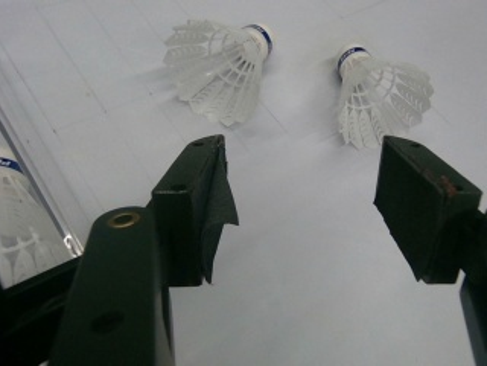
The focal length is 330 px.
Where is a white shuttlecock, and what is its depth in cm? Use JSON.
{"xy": [387, 90], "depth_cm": 22.9}
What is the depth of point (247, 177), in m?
0.205
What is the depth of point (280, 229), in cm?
19.4
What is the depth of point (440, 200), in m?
0.079
